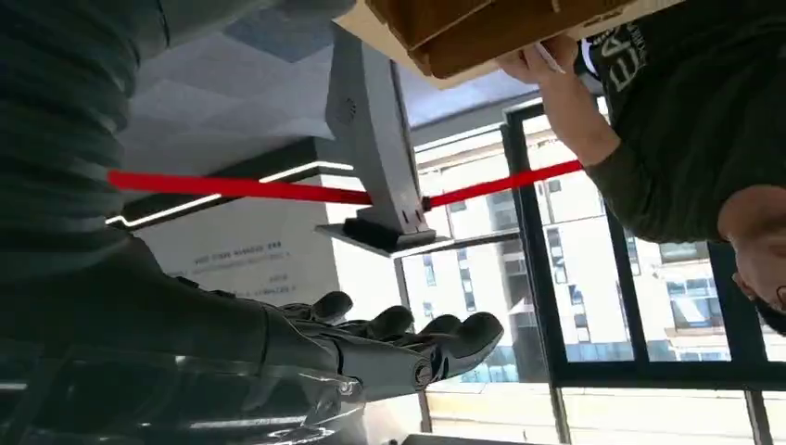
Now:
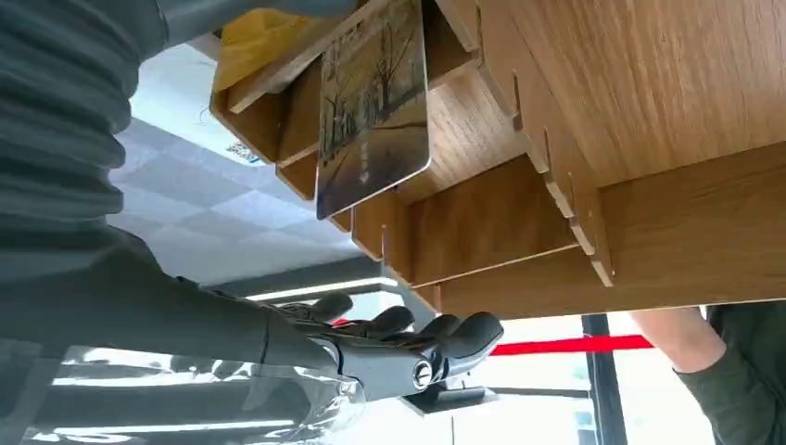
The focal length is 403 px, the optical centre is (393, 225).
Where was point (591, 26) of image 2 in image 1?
out of view
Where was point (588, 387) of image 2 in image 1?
[517, 229]
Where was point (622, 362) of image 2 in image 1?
[544, 203]
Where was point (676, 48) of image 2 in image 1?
out of view
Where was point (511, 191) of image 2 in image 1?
out of view
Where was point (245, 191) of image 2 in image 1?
[155, 82]
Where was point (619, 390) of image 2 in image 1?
[542, 227]
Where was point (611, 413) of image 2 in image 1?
[536, 246]
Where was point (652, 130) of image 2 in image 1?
out of view
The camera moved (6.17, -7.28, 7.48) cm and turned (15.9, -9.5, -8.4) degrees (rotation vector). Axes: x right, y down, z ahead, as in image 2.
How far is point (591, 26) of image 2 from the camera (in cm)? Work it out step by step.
Match in image 1: out of view, so can't triangulate
Estimated depth ~ 14.1 cm
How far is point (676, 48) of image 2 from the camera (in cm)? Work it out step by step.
Match in image 1: out of view, so can't triangulate
Estimated depth ~ 14.0 cm
